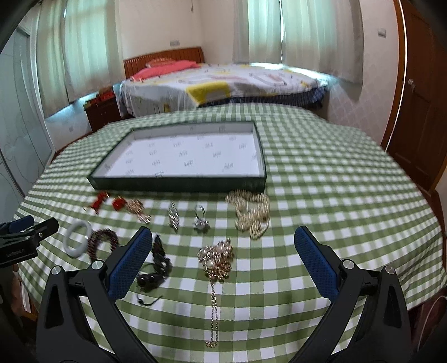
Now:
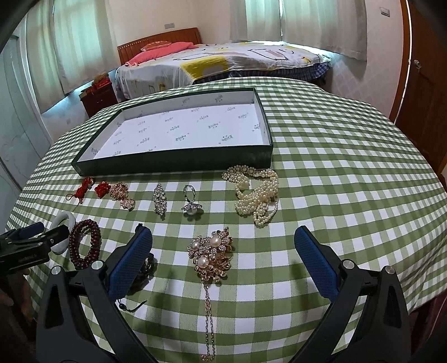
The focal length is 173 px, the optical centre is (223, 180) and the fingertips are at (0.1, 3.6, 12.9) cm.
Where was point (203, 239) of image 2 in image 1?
[210, 247]
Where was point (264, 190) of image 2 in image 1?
[258, 211]
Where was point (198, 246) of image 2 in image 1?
[206, 252]
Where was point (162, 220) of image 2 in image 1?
[176, 232]
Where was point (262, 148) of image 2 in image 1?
[258, 178]
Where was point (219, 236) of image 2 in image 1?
[223, 245]
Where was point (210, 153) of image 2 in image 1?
[216, 180]
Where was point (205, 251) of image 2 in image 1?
[212, 256]
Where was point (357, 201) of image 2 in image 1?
[336, 220]
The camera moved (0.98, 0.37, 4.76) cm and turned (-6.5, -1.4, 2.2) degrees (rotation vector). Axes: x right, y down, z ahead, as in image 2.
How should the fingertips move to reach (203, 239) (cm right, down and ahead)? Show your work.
Same point in image 1: (210, 247)
Lens distortion: small
With the camera's turn undone = (210, 247) rotated by (6.5, 1.4, -2.2) degrees = (217, 226)
Disparity in x = 217 − 203 = 14 px
Pixels from centre = 217 − 223 = -6 px
Depth = (focal length × move right − pixels from centre × move ahead) / disparity = (173 × 0.98 − (-6) × 4.76) / 14 = (169.54 − (-28.56)) / 14 = 198.1 / 14 = 14.2 cm
Right of the camera ≈ -1.8 cm
Down from the camera ≈ 5.1 cm
Offset = (right, down, depth) − fingertips = (-1.8, 5.1, 14.2) − (0.1, 3.6, 12.9) = (-1.9, 1.5, 1.3) cm
Is that point where the fingertips would close? maybe
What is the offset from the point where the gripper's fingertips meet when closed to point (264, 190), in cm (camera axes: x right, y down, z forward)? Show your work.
Same point in image 1: (258, 211)
Lens distortion: small
With the camera's turn undone = (258, 211) rotated by (6.5, 1.4, -2.2) degrees = (263, 190)
Disparity in x = 263 − 264 = -1 px, too small to triangulate
Depth by eye ≈ 17.4 cm
Right of the camera = (x − centre x) × depth / focal length = (264 − 223) × 17.4 / 173 = 4.1 cm
Down from the camera = (y − centre y) × depth / focal length = (190 − 180) × 17.4 / 173 = 1.0 cm
Offset = (right, down, depth) − fingertips = (4.1, 1.0, 17.4) − (0.1, 3.6, 12.9) = (4.0, -2.6, 4.5) cm
Is that point where the fingertips would close? no
